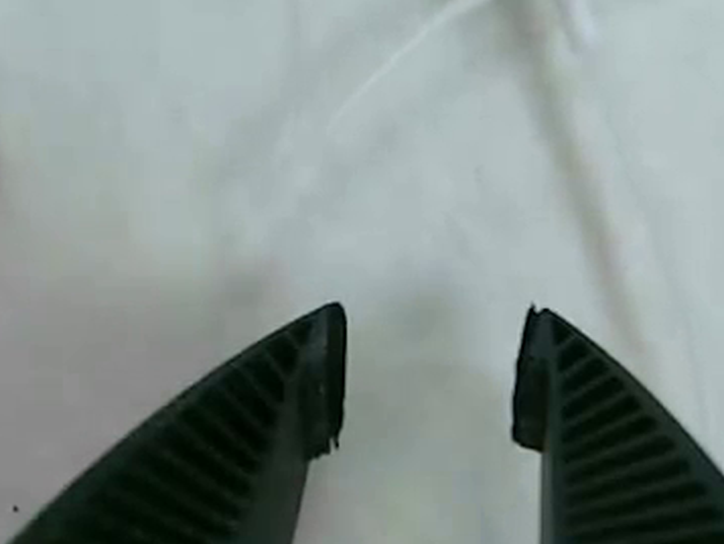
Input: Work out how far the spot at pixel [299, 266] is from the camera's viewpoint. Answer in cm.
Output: That's 15.2 centimeters.
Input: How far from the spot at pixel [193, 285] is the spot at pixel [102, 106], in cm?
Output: roughly 3.4 centimeters
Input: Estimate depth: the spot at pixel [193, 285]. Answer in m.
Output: It's roughly 0.154 meters from the lens.
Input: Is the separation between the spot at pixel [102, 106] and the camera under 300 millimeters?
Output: yep
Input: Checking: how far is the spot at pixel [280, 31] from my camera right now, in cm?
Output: 15.3 centimeters or so.
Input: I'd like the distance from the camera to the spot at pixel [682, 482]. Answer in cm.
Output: Estimated at 9.7 centimeters.
